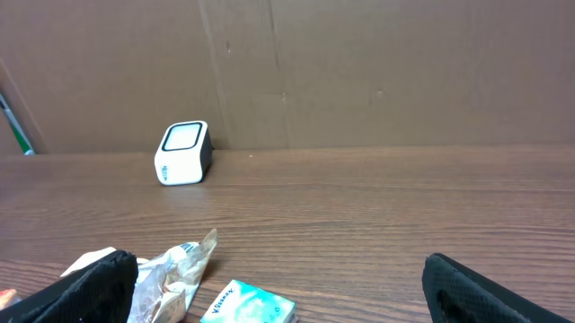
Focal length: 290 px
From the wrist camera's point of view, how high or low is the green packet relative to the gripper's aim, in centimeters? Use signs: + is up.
-15.9
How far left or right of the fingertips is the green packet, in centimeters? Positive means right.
-3.7
